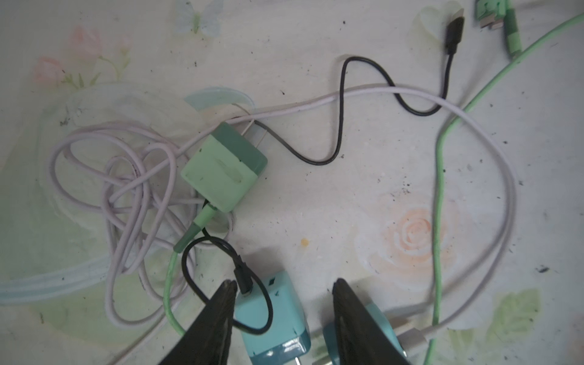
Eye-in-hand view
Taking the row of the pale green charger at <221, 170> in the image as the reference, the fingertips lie below it.
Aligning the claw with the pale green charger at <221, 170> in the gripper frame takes 4.0 centimetres to the left and 3.0 centimetres up.
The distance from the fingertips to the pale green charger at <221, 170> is 7.9 centimetres.
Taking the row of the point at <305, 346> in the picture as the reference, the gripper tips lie above it.
